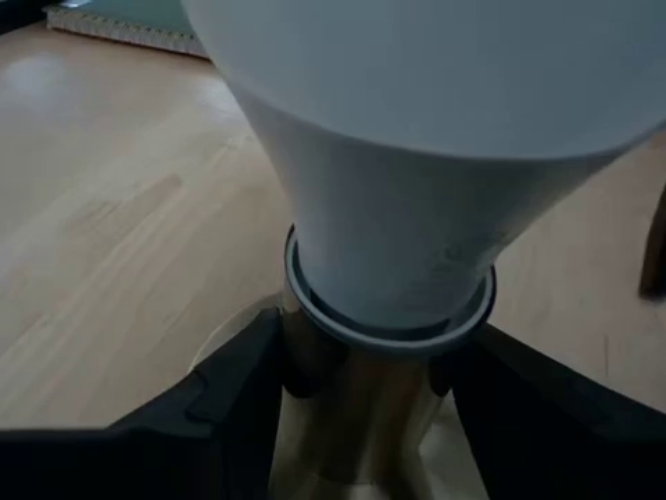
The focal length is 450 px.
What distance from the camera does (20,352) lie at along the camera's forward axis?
14.7 centimetres

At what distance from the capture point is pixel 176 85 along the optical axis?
0.953 ft

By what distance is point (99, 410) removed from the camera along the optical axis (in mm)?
137

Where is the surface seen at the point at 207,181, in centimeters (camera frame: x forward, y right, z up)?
(22.2, -6.2, 3.4)

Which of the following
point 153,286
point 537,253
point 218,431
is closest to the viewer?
point 218,431

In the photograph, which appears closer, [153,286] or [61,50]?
[153,286]

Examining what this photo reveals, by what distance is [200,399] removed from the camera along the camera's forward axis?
64 mm

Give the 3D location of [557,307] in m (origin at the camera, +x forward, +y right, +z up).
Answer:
(0.183, 0.091, -0.023)

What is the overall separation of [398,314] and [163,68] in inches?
11.75

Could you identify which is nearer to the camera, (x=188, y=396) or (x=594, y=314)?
(x=188, y=396)

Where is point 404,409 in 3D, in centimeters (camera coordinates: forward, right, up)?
(9.4, 1.5, -3.3)

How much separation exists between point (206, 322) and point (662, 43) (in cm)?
15.2

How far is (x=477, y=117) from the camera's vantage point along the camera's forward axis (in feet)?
0.134

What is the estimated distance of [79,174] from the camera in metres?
0.216

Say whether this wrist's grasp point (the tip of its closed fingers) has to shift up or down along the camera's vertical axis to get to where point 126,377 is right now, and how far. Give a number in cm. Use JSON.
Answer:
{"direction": "down", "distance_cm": 2.2}

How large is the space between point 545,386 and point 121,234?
175mm

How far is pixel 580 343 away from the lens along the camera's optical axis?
0.171 metres

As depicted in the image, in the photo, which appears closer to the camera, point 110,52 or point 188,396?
point 188,396

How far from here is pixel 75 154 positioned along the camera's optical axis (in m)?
0.227

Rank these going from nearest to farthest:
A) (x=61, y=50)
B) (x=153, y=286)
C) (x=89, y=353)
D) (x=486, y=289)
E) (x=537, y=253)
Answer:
(x=486, y=289) < (x=89, y=353) < (x=153, y=286) < (x=537, y=253) < (x=61, y=50)

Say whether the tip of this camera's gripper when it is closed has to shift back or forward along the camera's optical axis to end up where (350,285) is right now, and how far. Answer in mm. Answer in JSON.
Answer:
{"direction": "back", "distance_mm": 42}

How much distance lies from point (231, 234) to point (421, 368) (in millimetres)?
133

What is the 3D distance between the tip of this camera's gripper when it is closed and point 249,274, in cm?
8.5

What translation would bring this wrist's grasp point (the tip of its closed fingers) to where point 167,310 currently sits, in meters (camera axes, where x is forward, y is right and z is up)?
(0.056, -0.070, -0.002)

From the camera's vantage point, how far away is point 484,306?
0.082 m

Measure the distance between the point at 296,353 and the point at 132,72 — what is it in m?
0.280

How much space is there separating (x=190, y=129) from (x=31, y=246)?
10.8cm
